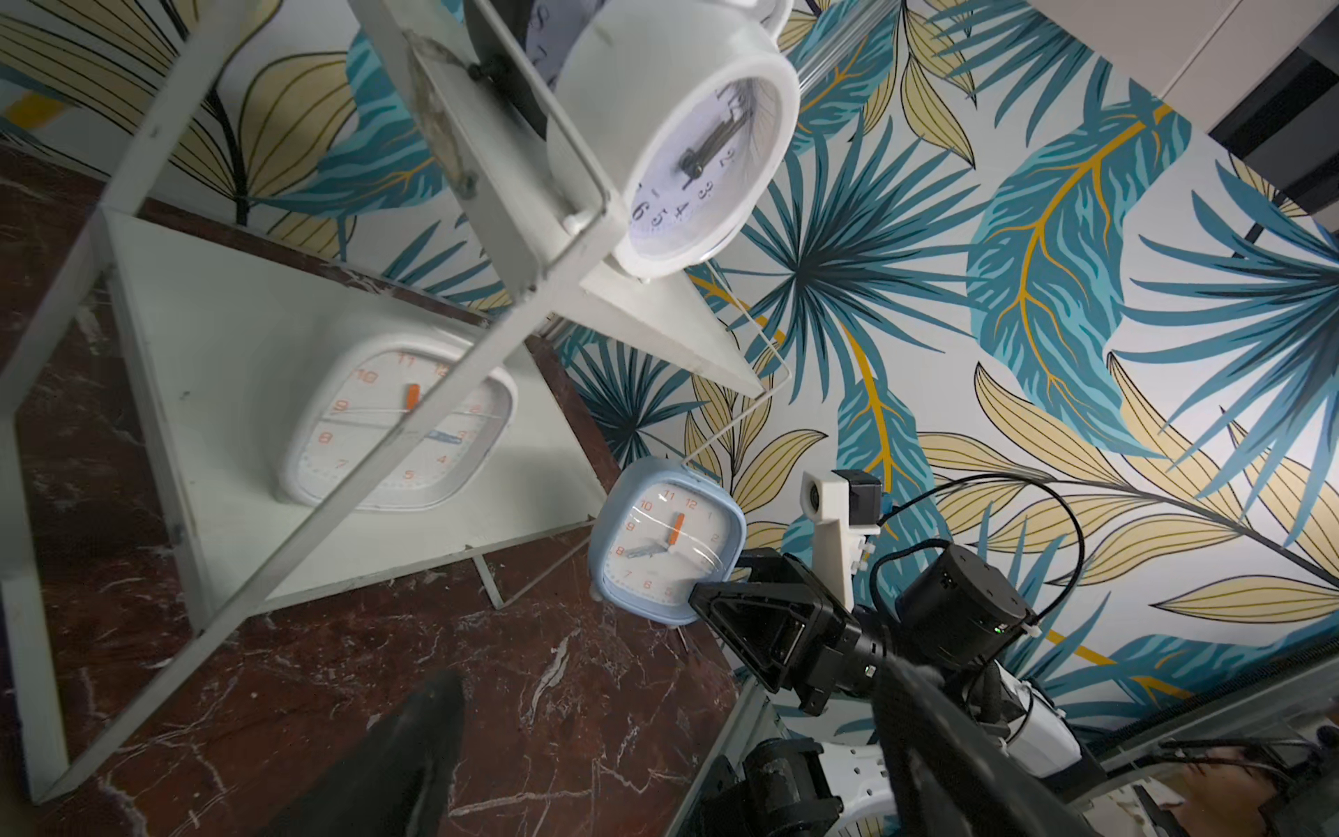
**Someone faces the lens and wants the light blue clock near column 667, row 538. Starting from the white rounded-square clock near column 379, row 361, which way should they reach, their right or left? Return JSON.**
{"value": "left"}

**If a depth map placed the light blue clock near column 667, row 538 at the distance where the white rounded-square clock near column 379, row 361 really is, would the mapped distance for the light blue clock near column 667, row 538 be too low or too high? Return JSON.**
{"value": "too low"}

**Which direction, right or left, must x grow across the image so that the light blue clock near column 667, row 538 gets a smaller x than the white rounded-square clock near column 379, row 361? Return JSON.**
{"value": "left"}

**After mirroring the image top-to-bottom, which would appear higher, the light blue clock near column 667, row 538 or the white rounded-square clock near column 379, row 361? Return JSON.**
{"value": "the light blue clock"}

